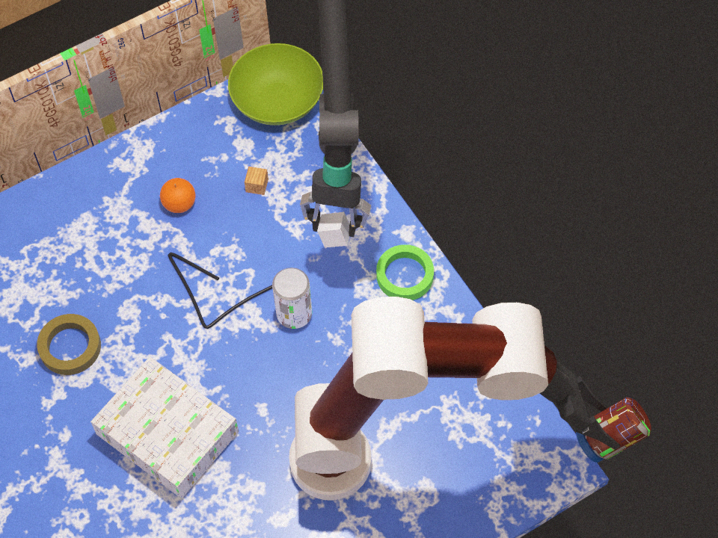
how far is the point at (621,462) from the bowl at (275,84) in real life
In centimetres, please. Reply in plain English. Estimated: 124 cm.
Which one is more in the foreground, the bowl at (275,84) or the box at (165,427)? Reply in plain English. That's the box.
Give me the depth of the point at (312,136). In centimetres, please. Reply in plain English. Looks like 291 cm.
